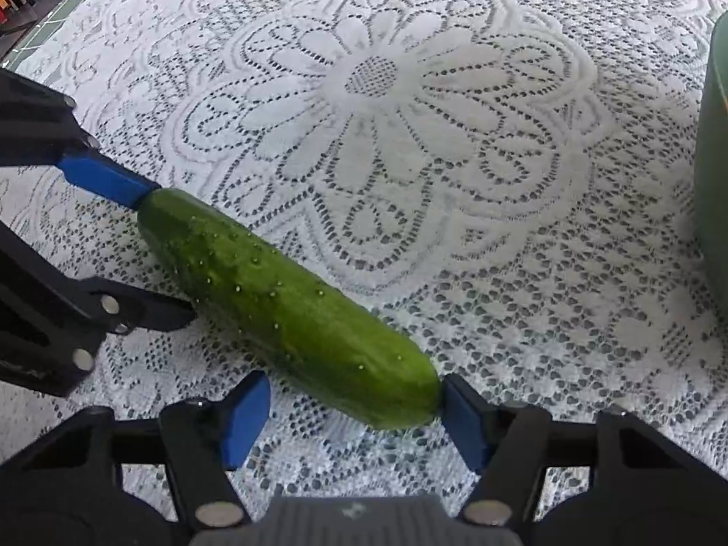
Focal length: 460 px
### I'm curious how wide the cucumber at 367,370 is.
Maybe 3.0 centimetres.

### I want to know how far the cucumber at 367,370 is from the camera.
It's 12.9 centimetres away.

